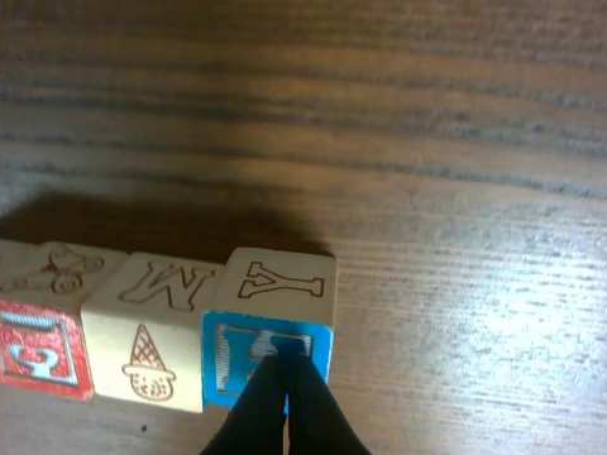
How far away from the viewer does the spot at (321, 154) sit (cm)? approx. 10.7 cm
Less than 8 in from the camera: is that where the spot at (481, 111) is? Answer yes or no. yes
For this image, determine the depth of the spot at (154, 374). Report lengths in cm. approx. 9.7 cm
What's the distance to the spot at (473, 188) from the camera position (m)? approx. 0.106 m
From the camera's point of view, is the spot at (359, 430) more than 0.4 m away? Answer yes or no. no
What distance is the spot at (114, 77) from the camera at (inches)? approx. 4.1 in
